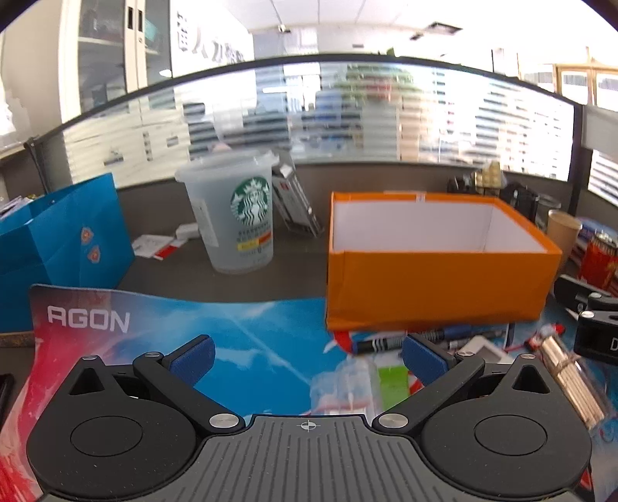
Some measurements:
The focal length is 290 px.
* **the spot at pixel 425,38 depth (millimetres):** 3641
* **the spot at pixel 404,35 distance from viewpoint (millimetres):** 3667
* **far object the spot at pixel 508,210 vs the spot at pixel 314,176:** spot at pixel 314,176
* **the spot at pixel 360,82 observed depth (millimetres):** 454
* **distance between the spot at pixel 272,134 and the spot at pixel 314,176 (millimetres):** 119
